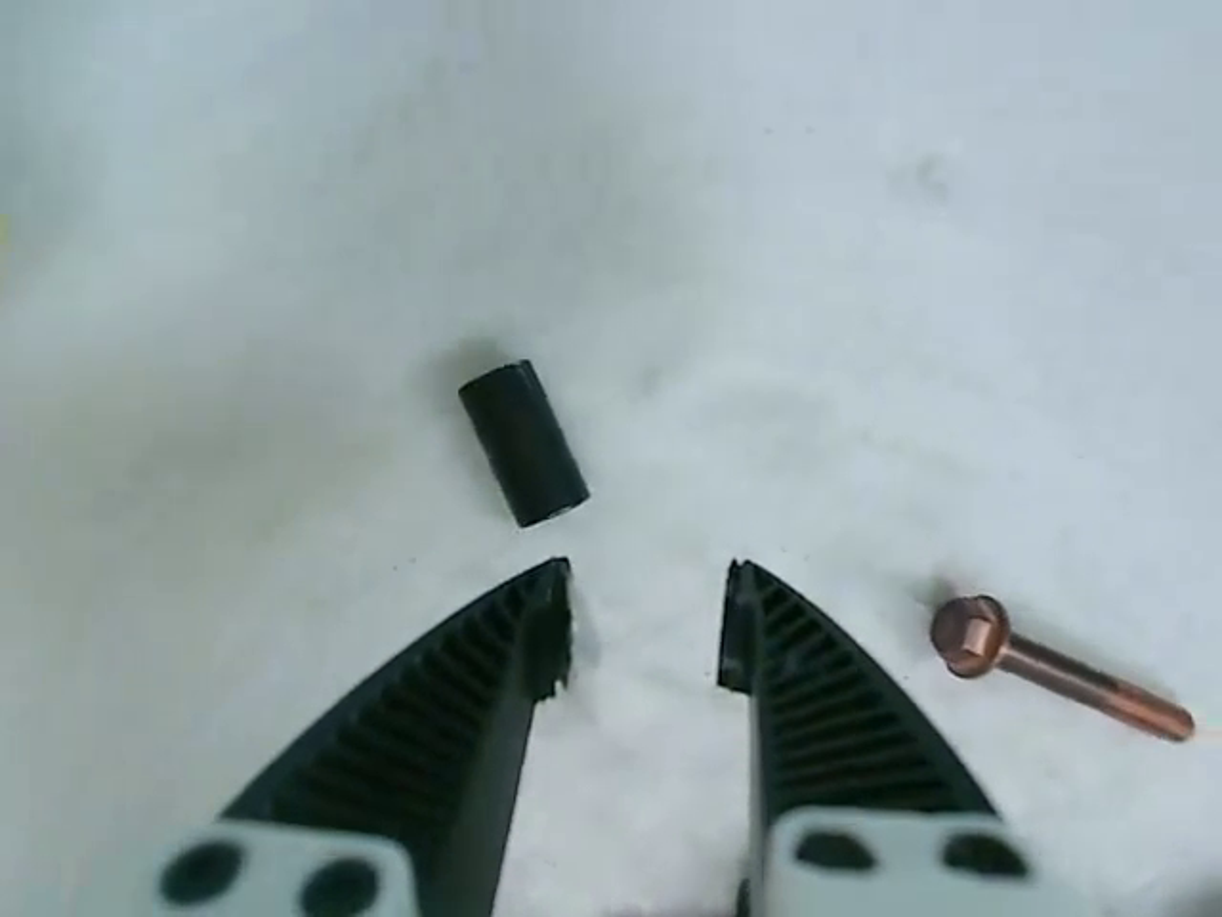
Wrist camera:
(1) Report the longest visible dimension of the short black cylindrical sleeve at (522, 442). I need it in centimetres.
Solution: 3.3 cm
(2) Looking at the short black cylindrical sleeve at (522, 442), how wide is it? I need it in centimetres.
Solution: 1.7 cm
(3) Along the viewing direction, how far away is the white table at (860, 228)? I need it in centimetres.
Solution: 20.7 cm
